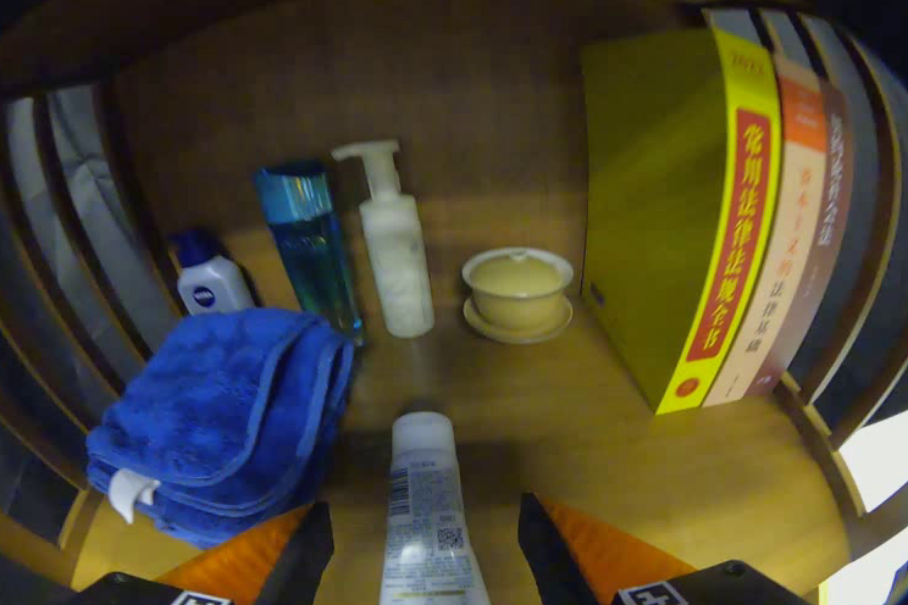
the white pump bottle at (x=393, y=229) → the small yellow pot at (x=518, y=278) length = 9.9 cm
breadth of the small yellow pot = 6.6 cm
distance from camera to the blue bottle at (x=291, y=183) = 23.3 cm
